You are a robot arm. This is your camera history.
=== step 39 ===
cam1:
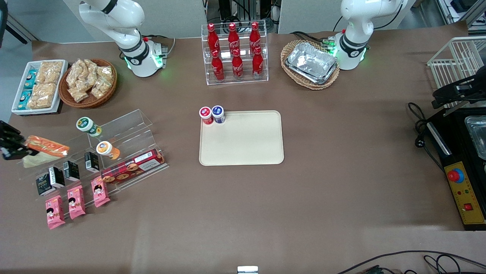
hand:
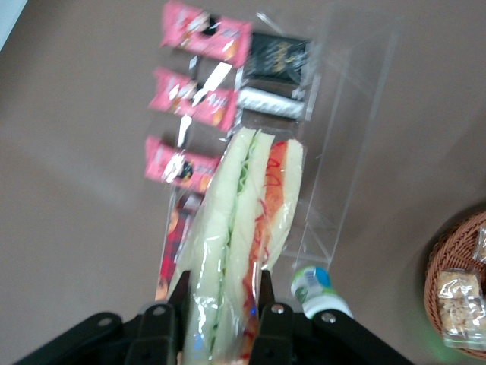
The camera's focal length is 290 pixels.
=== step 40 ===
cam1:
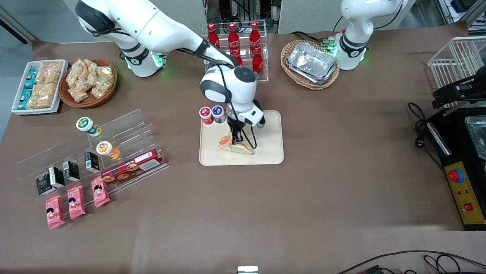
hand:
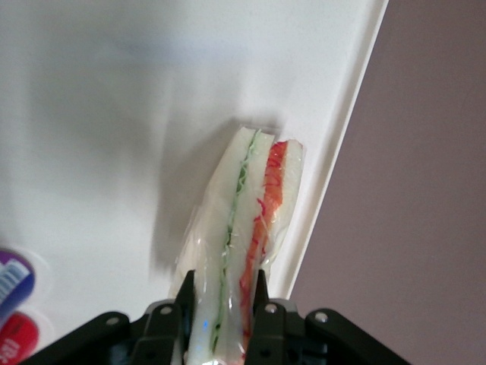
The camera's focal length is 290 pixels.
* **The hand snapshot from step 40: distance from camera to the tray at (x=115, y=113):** 19.8 cm
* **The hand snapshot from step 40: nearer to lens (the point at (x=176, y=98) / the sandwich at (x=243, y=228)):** The sandwich at (x=243, y=228)
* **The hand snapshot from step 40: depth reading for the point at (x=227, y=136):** 21.9 cm
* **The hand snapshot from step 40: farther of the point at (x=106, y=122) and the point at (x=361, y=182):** The point at (x=361, y=182)
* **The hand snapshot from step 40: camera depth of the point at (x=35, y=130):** 19.2 cm
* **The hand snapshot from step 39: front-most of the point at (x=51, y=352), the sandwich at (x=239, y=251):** The point at (x=51, y=352)
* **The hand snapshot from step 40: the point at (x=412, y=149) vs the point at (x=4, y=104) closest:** The point at (x=4, y=104)
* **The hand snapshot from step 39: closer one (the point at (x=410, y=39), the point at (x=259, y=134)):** The point at (x=259, y=134)
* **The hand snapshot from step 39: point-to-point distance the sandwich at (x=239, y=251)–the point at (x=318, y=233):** 39.9 cm
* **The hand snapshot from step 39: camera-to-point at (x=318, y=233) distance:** 51.7 cm
